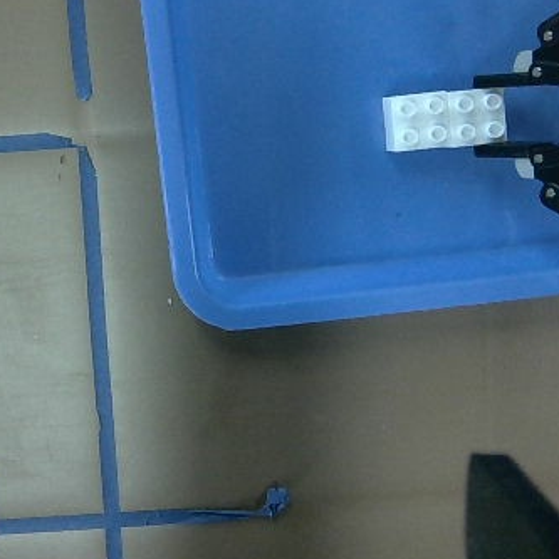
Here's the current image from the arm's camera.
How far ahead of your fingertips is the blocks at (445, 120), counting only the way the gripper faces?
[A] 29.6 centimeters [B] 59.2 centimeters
A
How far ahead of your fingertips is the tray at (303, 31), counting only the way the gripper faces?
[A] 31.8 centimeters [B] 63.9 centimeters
A
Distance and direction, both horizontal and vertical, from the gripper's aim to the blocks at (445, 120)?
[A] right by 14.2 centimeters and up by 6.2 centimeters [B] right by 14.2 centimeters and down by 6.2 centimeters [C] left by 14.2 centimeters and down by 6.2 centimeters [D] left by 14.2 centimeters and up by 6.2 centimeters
A
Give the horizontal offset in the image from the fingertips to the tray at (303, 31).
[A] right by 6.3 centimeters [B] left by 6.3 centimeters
A
